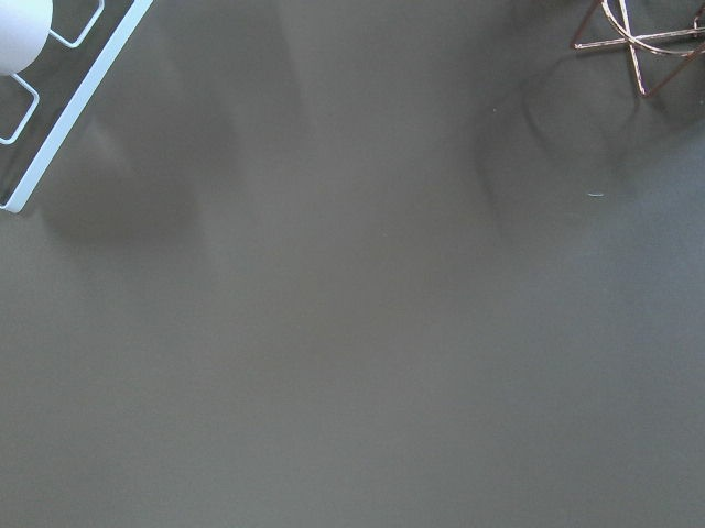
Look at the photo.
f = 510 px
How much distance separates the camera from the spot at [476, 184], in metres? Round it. 0.35 metres, roughly.
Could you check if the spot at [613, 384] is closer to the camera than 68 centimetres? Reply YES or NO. YES
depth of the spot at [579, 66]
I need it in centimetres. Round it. Its depth is about 36 centimetres.
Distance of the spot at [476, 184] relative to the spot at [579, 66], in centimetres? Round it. Somewhere around 11 centimetres.
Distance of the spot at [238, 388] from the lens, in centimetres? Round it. About 35 centimetres.
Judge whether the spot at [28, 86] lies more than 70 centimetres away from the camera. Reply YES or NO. NO
